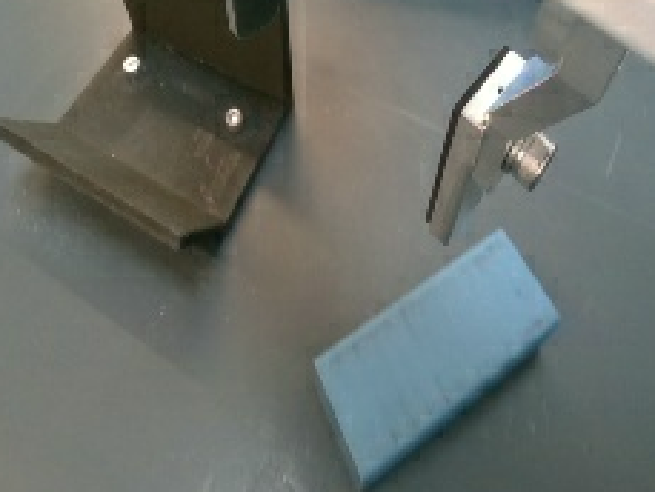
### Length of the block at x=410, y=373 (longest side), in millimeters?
100 millimeters.

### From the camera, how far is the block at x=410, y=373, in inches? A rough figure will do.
7 inches.

